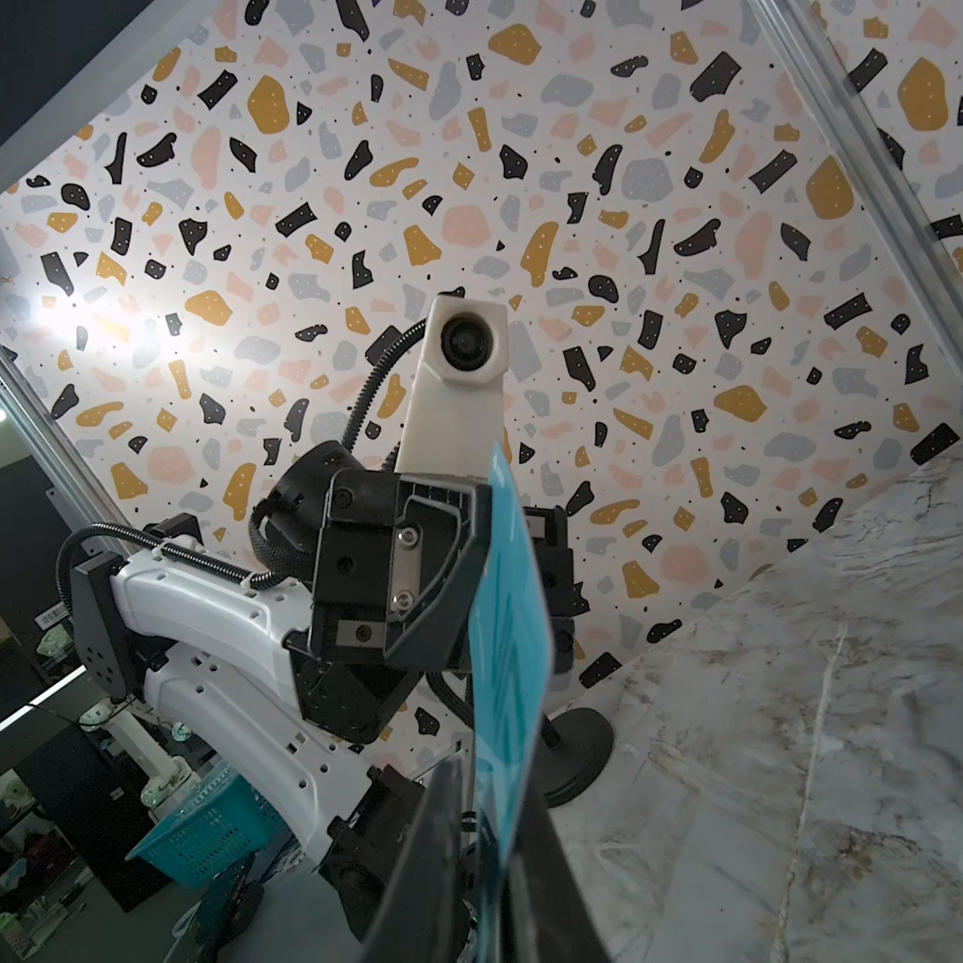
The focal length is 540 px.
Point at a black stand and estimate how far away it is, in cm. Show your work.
Pixel: (575, 744)
Edges: (561, 805), (582, 708)
Size in the image = √((582 − 561)² + (805 − 708)²) = 99 px
Real size ≈ 9.9 cm
Distance = focal length × real size / size in the image = 540 × 9.9 / 99 = 54.0 cm
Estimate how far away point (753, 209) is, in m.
0.662
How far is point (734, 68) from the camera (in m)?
0.646
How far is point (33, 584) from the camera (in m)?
0.794
